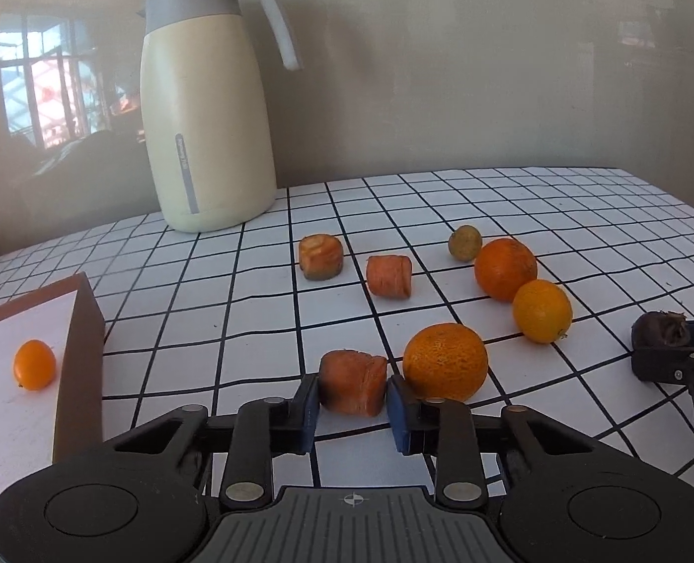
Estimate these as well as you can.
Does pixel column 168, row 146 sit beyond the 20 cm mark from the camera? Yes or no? yes
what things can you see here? there's a cream jug, some orange and yellow round fruits, a few short reddish-brown chunks, a small greenish-brown ball, a brown-edged box and a black gripper on a grid-patterned table.
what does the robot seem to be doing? picking up a reddish-brown chunk
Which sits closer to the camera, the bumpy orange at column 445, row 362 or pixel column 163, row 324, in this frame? the bumpy orange at column 445, row 362
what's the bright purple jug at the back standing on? the jug is cream, not purple, and it's on the table
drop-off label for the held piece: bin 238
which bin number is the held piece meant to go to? it's meant to go to bin 238.
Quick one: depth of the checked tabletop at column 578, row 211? 36.1 cm
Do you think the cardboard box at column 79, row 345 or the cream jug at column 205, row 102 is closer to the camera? the cardboard box
